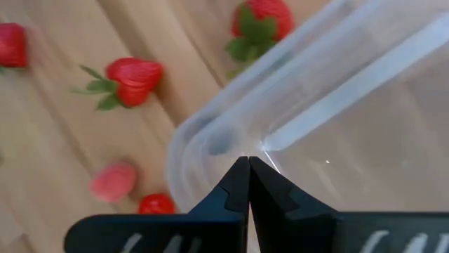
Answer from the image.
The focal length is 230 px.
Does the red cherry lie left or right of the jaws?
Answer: left
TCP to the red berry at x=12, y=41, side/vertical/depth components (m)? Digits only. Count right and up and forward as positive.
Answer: [-0.171, 0.056, 0.085]
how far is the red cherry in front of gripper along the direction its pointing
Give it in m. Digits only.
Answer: 0.042
